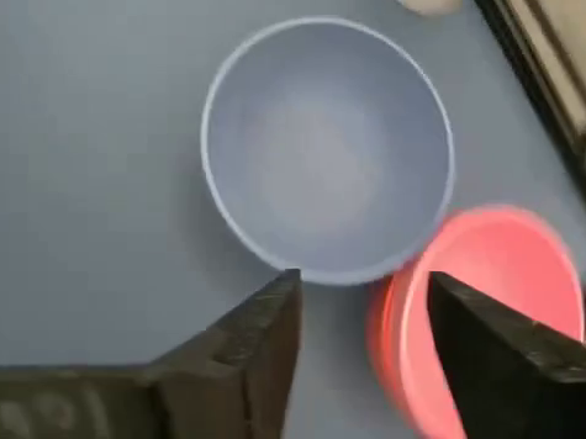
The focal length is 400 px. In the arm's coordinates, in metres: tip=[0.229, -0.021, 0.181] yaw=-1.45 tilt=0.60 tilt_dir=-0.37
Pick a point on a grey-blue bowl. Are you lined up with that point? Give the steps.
Grey-blue bowl: pixel (328, 144)
Where the gripper would land if it went straight down: (262, 284)
Error right in the image: about 0.046 m
Error up in the image: about 0.108 m
Image right, in the arm's axes = (cos(yaw), sin(yaw)) = (cos(-1.45), sin(-1.45)) = (0.121, -0.993)
Image up, in the arm's axes = (-sin(yaw), cos(yaw)) = (0.993, 0.121)
Move = error right * image right + error up * image up = 0.046 * (0.121, -0.993) + 0.108 * (0.993, 0.121) = (0.113, -0.033) m
Goal = tip + move = (0.229, -0.021) + (0.113, -0.033) = (0.342, -0.054) m
Length of the move = sqrt(0.113^2 + (-0.033)^2) = 0.118 m
Lined up (within 0.02 m)? 0.118 >= 0.02, so no
